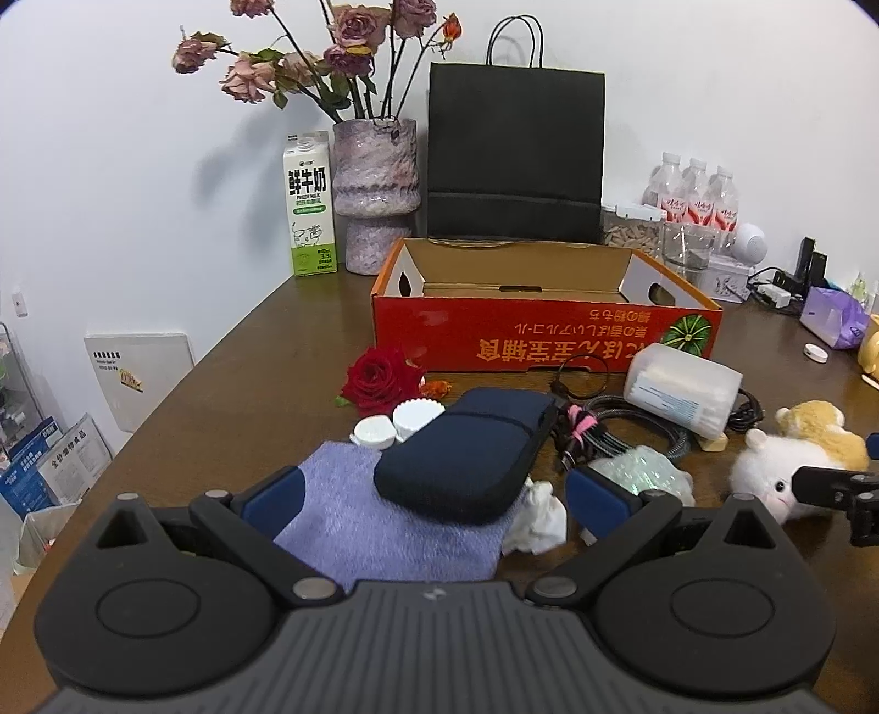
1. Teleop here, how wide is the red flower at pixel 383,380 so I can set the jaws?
Approx. 0.050 metres.
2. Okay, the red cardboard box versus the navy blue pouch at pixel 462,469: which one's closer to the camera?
The navy blue pouch.
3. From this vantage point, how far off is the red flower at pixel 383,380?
Approx. 0.290 metres.
